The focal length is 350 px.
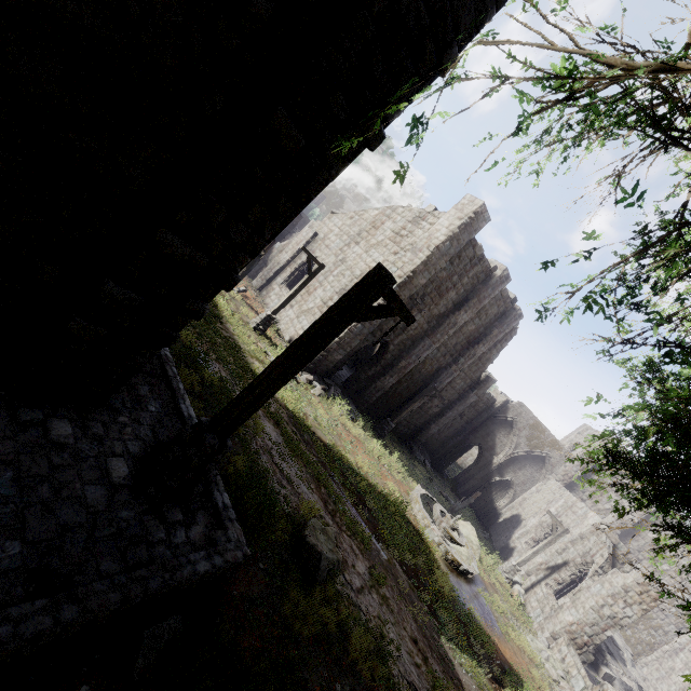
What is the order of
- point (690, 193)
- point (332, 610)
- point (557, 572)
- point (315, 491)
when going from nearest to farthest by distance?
point (690, 193)
point (332, 610)
point (315, 491)
point (557, 572)

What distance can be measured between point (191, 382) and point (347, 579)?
6476 mm

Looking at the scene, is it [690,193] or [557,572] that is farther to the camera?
[557,572]

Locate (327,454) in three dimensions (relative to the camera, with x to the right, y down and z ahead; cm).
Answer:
(-67, 409, 1302)

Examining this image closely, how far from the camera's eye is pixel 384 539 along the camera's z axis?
1159 cm

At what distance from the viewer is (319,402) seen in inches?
653

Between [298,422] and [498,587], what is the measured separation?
45.9 ft

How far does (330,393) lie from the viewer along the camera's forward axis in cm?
1833

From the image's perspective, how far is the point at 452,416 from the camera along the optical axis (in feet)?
93.7

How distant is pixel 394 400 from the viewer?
79.2ft

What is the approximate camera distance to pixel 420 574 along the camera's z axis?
1160cm

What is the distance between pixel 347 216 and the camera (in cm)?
2325

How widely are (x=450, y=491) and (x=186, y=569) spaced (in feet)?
89.4

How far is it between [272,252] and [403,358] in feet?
44.0

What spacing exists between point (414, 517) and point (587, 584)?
11.3 metres

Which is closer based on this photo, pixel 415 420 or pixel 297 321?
pixel 297 321

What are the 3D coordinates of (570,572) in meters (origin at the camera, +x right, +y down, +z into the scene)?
(12.86, 12.98, 19.73)

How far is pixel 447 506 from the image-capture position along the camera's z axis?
2214cm

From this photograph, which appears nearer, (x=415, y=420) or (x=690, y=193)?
(x=690, y=193)

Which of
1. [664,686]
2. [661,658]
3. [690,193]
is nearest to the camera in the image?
[690,193]

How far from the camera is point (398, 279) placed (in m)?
17.5

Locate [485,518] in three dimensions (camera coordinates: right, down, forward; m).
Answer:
(12.74, 15.79, 31.48)

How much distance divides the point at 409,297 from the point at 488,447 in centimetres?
1992
